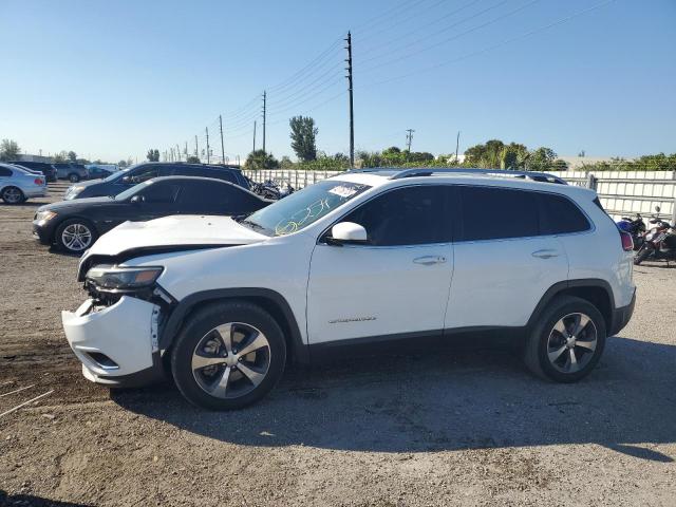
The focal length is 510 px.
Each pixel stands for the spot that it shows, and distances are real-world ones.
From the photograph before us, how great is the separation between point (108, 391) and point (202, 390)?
0.88 meters

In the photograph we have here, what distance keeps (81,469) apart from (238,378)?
1099mm

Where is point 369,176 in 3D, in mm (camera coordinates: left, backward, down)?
(-271, -4402, -666)

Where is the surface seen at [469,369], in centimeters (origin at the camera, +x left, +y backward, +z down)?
(-122, -468, 107)

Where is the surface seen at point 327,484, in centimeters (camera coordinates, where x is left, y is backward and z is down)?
(6, -289, 132)

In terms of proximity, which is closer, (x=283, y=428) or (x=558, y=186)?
(x=283, y=428)

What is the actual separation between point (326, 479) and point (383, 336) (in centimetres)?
125

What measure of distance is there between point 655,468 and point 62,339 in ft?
16.4

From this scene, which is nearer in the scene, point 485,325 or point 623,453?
point 623,453

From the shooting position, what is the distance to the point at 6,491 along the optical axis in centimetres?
267

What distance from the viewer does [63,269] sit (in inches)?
316

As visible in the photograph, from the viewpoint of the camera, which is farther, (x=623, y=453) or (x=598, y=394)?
(x=598, y=394)

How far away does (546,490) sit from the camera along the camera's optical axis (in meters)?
2.92

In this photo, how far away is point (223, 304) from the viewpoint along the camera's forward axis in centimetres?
351

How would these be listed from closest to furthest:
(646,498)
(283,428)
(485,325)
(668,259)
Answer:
(646,498)
(283,428)
(485,325)
(668,259)

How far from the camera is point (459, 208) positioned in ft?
13.8

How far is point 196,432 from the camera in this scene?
3.35 m

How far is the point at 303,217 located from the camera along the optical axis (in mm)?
4098

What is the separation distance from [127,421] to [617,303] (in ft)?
13.7

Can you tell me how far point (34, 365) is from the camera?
425 centimetres

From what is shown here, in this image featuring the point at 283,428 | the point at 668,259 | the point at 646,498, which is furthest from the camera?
the point at 668,259

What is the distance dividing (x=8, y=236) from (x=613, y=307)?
1206 cm

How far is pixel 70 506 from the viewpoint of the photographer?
2596 millimetres
